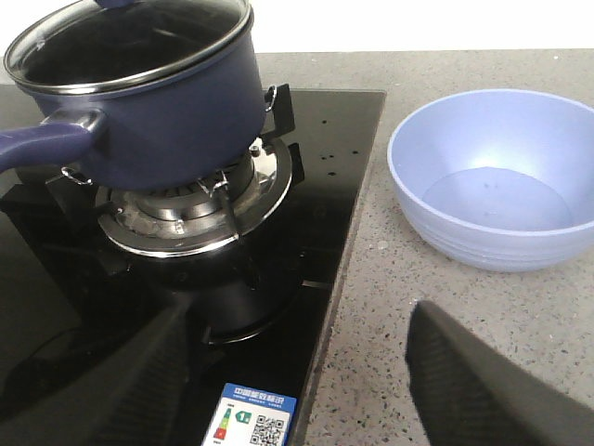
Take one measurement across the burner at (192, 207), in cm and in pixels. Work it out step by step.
Physical size: about 16.2 cm
Opposite edges: (106, 234), (291, 177)
Size in the image = sqrt((291 - 106)^2 + (234 - 177)^2) = 194 px
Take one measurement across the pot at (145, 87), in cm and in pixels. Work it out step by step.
Physical size: about 15.1 cm
Opposite edges: (30, 94), (262, 94)
Size in the image = 262 - 30 = 232 px
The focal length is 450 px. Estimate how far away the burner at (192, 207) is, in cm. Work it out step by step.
Depth = focal length * physical size / size in the image = 450 * 16.2 / 194 = 37.6 cm
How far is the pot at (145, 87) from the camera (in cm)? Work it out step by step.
Depth = focal length * physical size / size in the image = 450 * 15.1 / 232 = 29.3 cm
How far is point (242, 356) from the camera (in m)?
0.290
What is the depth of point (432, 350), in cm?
9.8
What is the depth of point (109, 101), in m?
0.275
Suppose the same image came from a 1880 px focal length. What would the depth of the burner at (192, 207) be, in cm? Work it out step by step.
Depth = focal length * physical size / size in the image = 1880 * 16.2 / 194 = 157.0 cm
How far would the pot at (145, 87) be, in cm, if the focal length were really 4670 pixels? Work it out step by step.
Depth = focal length * physical size / size in the image = 4670 * 15.1 / 232 = 304.0 cm
